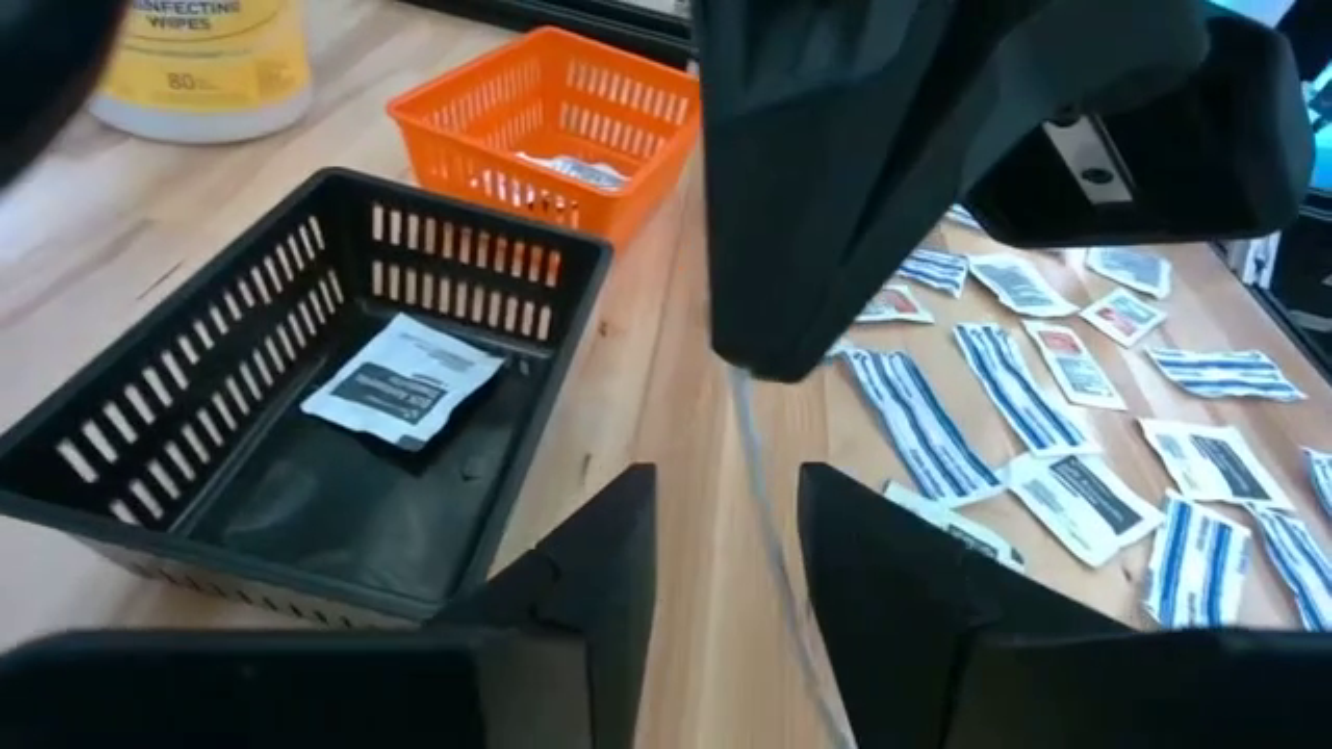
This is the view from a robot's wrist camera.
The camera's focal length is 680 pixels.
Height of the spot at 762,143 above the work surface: 16 cm
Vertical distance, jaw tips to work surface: 11 cm
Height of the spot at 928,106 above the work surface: 17 cm
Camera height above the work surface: 20 cm
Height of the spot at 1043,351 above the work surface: 0 cm
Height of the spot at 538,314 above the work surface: 2 cm
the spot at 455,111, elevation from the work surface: 4 cm
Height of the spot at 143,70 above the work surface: 4 cm
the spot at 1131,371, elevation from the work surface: 0 cm
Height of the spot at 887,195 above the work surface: 16 cm
